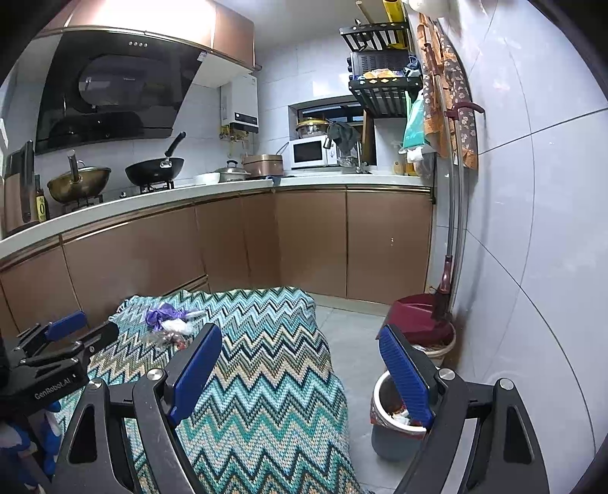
Prompt: Which is at less depth: point column 165, row 180 or point column 336, row 315?
Response: Point column 165, row 180.

Prompt: What's the depth to point column 361, row 263?
Response: 125.5 centimeters.

Prompt: What distance is point column 224, row 249 from the camera at?
Response: 105.3 centimeters.

Prompt: Answer this for the image: point column 331, row 428 closer to the camera than point column 470, row 318? True or false?
Response: True.

Prompt: Point column 338, row 237 — depth?
Response: 127.1 centimeters.

Prompt: What is the distance between point column 331, row 428 and point column 224, row 249, measured point to point?
Response: 93.5 centimeters.

